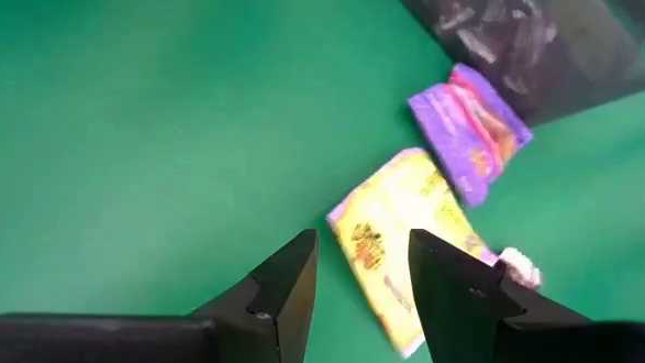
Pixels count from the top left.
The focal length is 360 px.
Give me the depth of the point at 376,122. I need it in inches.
8.0 inches
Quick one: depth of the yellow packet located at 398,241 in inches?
6.6 inches
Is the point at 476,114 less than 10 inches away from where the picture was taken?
Yes
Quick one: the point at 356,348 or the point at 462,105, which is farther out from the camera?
The point at 462,105
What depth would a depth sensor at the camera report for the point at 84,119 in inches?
5.7 inches
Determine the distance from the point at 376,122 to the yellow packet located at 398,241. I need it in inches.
2.8 inches
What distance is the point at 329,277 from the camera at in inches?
6.6 inches
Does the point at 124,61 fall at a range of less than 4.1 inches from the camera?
No
